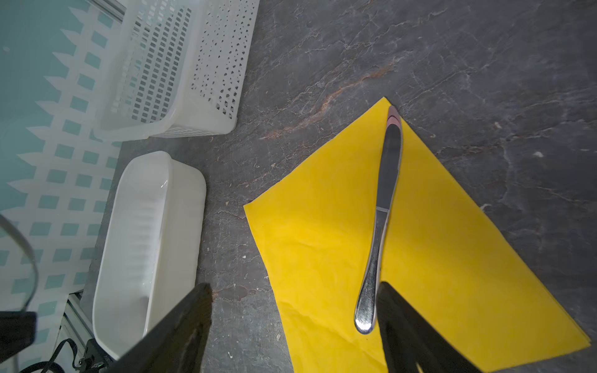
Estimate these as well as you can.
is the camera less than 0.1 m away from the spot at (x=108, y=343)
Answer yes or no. no
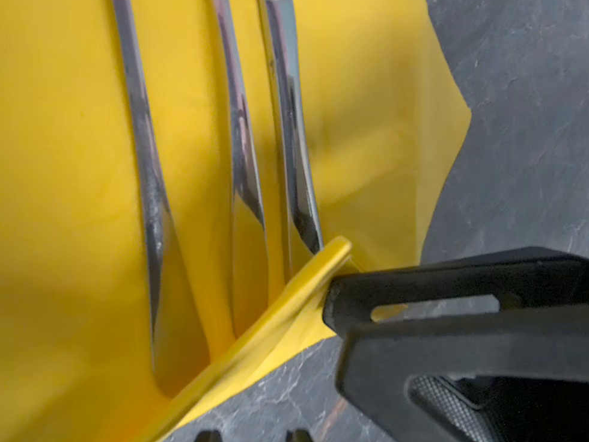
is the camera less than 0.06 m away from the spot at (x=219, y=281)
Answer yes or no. no
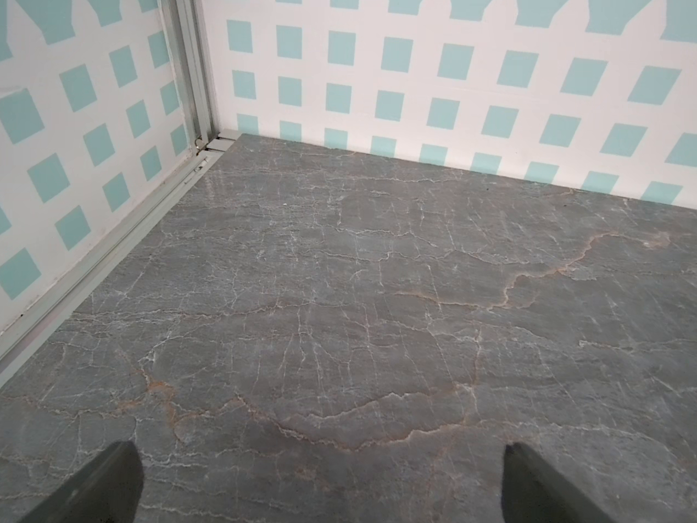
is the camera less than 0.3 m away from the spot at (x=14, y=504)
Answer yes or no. yes
